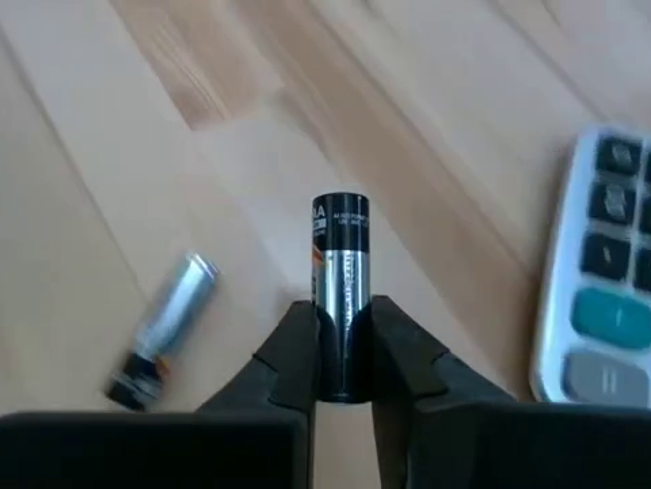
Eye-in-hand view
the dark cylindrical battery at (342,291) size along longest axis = 0.04 metres
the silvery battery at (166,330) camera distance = 0.14 metres
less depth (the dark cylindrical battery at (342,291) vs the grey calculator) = the dark cylindrical battery
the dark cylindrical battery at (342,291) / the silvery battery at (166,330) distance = 0.07 metres
